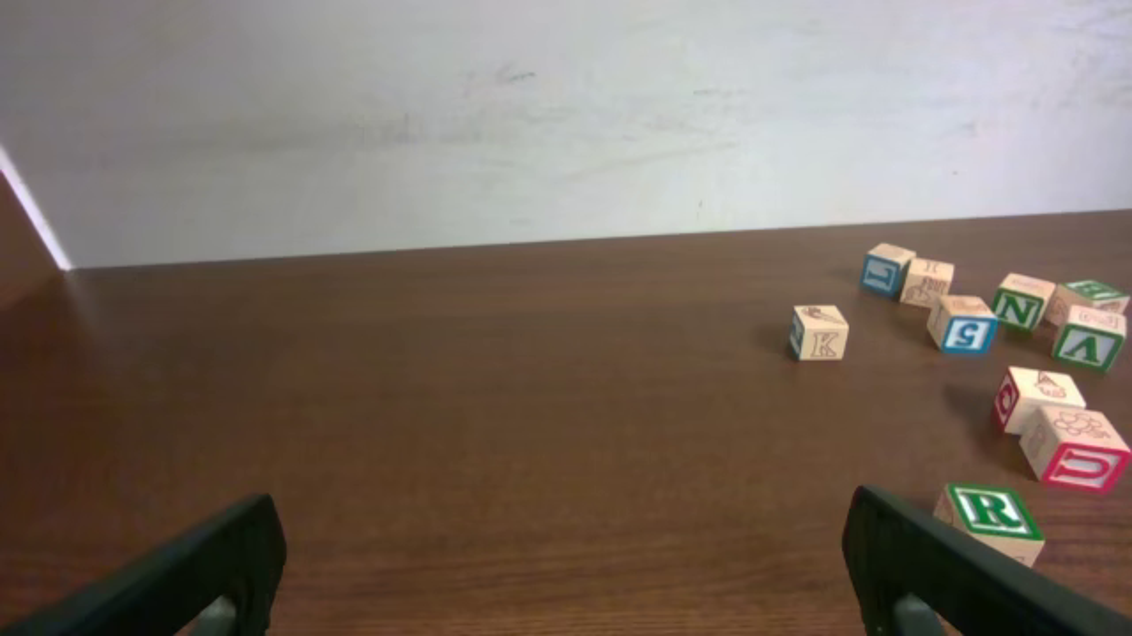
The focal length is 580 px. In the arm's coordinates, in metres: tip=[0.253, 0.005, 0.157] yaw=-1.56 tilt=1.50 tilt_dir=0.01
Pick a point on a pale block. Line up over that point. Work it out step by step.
Pale block: at (1074, 449)
Going straight down, the gripper lands: below the image
Error right in the image ≈ 0.254 m
Error up in the image ≈ 0.153 m
Image right, in the arm's axes = (cos(yaw), sin(yaw)) = (cos(-1.56), sin(-1.56)) = (0.011, -1.000)
Image up, in the arm's axes = (-sin(yaw), cos(yaw)) = (1.000, 0.011)
Move = error right * image right + error up * image up = 0.254 * (0.011, -1.000) + 0.153 * (1.000, 0.011) = (0.156, -0.252) m
New position = tip + move = (0.253, 0.005) + (0.156, -0.252) = (0.409, -0.247) m
Distance to move = sqrt(0.156^2 + (-0.252)^2) = 0.296 m
Lined up before moving (within 0.02 m)? 0.296 >= 0.02, so no
